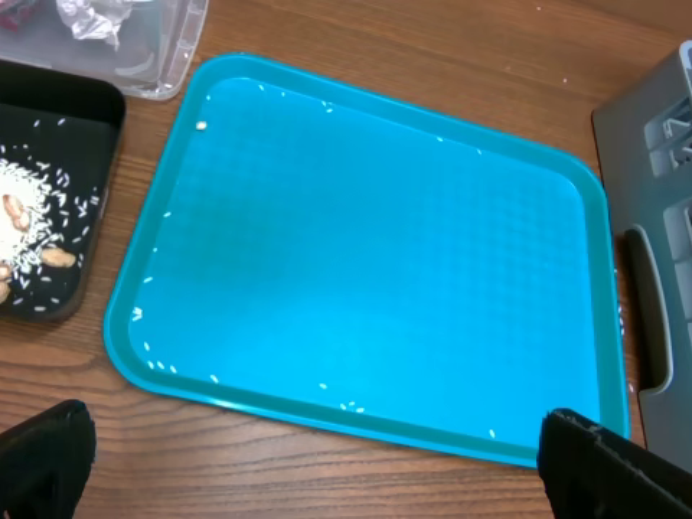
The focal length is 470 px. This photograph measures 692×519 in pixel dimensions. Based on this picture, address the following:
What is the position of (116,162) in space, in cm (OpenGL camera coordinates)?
(-17.1, 7.2, -33.7)

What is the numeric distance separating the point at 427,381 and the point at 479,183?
200 millimetres

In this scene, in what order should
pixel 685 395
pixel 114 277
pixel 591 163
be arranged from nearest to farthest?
pixel 114 277, pixel 685 395, pixel 591 163

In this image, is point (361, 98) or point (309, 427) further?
point (361, 98)

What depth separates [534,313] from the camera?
16.53 inches

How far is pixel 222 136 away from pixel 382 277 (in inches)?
7.14

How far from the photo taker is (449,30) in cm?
53.1

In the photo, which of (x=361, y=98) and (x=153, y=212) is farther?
(x=361, y=98)

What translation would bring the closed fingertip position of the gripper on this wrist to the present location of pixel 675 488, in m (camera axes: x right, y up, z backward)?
(0.051, 0.003, 0.029)

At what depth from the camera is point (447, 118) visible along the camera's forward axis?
0.458 meters

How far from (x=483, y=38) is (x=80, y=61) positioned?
423 millimetres

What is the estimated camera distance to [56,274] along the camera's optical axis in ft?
1.041

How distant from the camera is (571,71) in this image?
56.5 centimetres

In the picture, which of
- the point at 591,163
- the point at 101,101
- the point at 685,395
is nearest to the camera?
the point at 101,101

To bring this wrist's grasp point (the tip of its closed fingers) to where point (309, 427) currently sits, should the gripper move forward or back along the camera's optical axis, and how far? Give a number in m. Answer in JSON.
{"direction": "forward", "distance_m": 0.238}

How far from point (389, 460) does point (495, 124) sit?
348mm

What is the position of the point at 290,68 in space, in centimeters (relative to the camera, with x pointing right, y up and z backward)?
(-5.1, 17.4, -42.5)

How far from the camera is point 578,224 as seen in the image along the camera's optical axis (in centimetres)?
47.4

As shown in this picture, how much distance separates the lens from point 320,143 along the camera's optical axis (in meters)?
0.421

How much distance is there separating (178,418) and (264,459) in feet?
0.214

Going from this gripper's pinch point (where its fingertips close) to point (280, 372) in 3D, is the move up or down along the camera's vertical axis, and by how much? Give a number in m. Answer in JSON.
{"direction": "down", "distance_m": 0.048}

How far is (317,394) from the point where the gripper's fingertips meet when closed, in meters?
0.255

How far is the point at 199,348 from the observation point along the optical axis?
0.328m

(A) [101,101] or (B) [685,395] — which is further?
(B) [685,395]

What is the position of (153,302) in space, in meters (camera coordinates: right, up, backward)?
(-0.139, -0.031, -0.330)

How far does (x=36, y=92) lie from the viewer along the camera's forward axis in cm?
34.4
